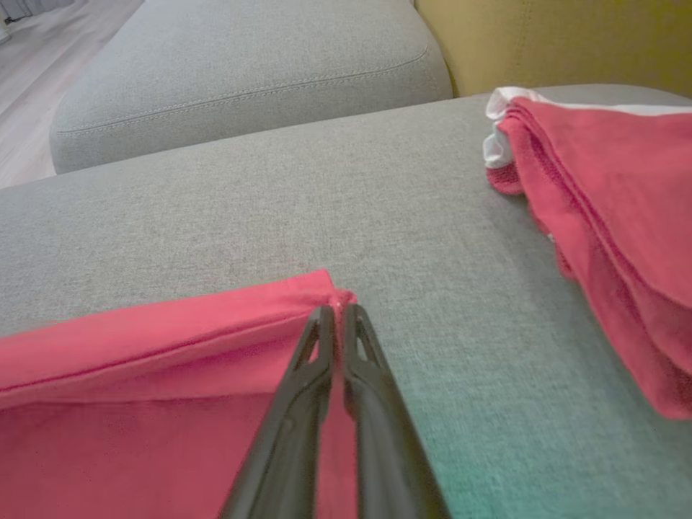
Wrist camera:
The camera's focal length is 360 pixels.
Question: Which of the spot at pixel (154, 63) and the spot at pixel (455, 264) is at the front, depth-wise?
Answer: the spot at pixel (455, 264)

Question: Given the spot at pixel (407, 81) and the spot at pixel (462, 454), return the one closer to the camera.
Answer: the spot at pixel (462, 454)

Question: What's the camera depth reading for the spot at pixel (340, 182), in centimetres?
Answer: 22.2 cm

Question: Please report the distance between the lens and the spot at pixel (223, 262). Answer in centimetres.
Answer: 18.5 cm

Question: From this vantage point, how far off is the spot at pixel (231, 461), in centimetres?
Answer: 11.3 cm

